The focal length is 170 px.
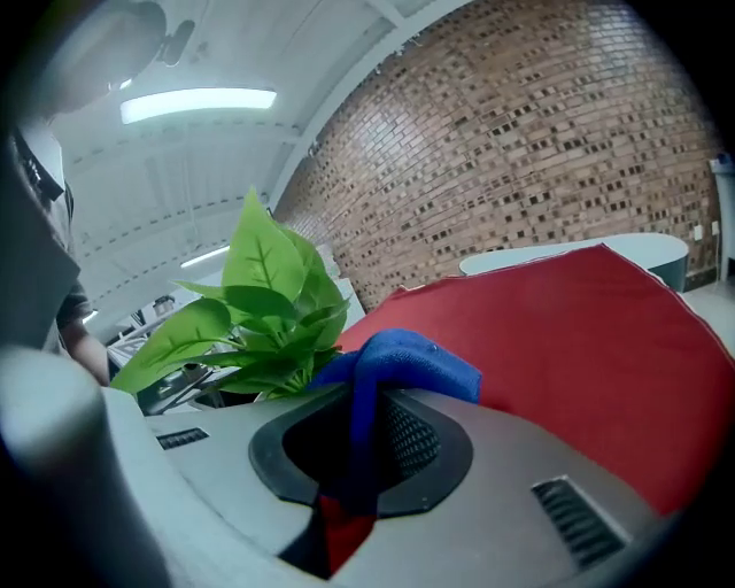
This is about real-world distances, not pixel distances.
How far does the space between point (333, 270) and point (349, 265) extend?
0.247 meters

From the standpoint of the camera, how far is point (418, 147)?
124.2 centimetres

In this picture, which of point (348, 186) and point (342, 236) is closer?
point (348, 186)

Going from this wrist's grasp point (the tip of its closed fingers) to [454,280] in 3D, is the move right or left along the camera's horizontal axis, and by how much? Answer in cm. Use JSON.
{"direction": "right", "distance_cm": 28.3}

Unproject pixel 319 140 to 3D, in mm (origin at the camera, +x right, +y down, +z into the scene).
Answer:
(-611, -2104, 1847)

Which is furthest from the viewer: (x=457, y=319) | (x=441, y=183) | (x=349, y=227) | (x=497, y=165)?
(x=349, y=227)

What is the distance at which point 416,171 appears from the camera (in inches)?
53.75

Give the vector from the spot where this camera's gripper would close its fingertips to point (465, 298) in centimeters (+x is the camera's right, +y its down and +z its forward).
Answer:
(24.3, -4.9, 26.9)

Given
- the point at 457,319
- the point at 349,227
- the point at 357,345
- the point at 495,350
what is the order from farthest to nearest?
the point at 349,227 → the point at 357,345 → the point at 457,319 → the point at 495,350

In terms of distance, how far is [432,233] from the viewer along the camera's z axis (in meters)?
1.540

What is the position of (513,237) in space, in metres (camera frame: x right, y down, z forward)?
(1.179, -0.469, 1.093)

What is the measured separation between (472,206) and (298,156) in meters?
2.643

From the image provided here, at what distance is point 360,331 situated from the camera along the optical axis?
0.513 metres

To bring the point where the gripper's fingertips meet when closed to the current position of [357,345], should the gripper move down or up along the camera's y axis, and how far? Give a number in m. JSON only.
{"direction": "down", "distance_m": 0.073}

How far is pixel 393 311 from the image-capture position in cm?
53.0

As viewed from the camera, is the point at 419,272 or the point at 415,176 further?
the point at 419,272

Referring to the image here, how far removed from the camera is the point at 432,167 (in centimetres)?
125.9

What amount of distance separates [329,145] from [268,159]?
1.516 m

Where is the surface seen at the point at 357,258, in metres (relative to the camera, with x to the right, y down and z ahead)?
(-0.101, -0.507, 2.323)

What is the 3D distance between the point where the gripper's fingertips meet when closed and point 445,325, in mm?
272

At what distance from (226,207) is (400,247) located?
376.7cm

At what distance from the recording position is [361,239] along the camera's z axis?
7.014ft

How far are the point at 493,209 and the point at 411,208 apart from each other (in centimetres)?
73.6

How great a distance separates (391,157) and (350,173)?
0.564 m

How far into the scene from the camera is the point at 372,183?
5.561 feet

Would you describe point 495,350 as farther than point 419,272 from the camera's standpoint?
No

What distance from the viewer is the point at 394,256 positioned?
1931 mm
